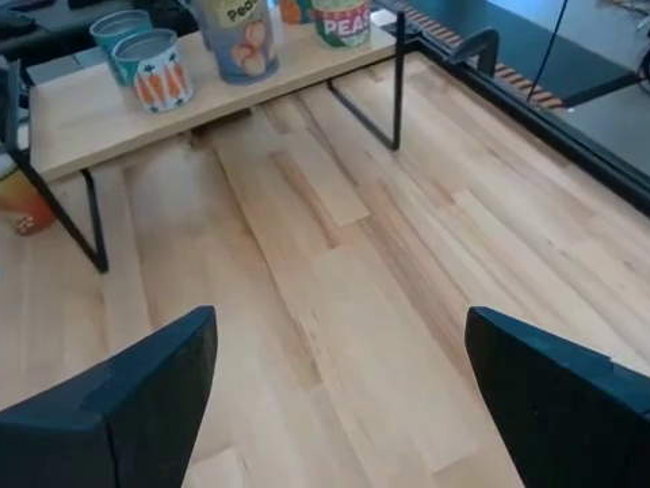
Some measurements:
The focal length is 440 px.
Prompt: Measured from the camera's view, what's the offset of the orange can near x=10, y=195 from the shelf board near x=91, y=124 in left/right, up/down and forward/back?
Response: 137 millimeters left, 66 millimeters down and 75 millimeters forward

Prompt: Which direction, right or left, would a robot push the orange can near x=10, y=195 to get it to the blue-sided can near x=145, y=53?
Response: right

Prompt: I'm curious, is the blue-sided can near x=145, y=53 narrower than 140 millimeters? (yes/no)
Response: yes

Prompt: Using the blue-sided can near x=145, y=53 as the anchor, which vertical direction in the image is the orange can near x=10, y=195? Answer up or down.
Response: down

